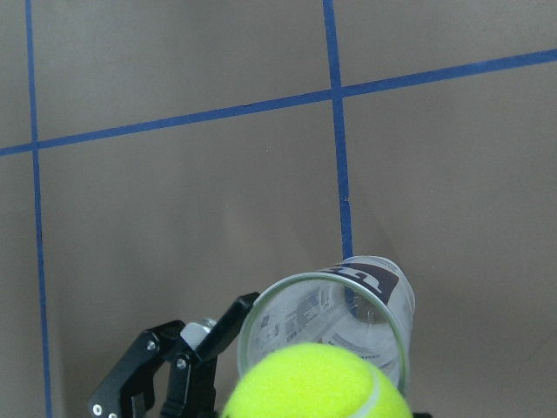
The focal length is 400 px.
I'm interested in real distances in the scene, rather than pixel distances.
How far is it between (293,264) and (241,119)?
161 mm

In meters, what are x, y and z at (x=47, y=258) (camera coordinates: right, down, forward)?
(-0.301, 0.066, 0.522)

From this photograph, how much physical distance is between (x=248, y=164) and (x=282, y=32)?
0.138m

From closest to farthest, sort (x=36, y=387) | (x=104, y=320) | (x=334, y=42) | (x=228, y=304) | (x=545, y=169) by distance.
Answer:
(x=545, y=169)
(x=334, y=42)
(x=228, y=304)
(x=104, y=320)
(x=36, y=387)

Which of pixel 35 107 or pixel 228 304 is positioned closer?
pixel 228 304

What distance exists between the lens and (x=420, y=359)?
0.364 meters

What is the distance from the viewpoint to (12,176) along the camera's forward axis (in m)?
0.544

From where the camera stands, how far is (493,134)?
34.4 cm

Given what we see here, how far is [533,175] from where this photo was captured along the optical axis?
334 millimetres

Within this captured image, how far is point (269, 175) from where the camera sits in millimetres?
415

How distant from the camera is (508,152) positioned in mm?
340

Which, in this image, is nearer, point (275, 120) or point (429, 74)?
point (429, 74)

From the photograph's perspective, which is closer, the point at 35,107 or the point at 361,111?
the point at 361,111

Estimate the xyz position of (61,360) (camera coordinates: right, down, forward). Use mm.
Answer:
(-279, 196, 513)

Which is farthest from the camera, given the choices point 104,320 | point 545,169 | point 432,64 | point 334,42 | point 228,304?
point 104,320

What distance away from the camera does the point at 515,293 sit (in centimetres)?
33.8

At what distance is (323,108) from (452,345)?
24.9 cm

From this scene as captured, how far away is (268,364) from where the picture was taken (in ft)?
0.438

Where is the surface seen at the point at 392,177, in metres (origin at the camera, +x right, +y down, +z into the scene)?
(0.106, -0.028, 0.373)

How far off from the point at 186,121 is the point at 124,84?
0.101 meters

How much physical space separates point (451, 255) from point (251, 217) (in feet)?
0.641

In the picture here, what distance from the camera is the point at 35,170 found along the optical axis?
53.0cm

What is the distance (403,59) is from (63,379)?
548mm
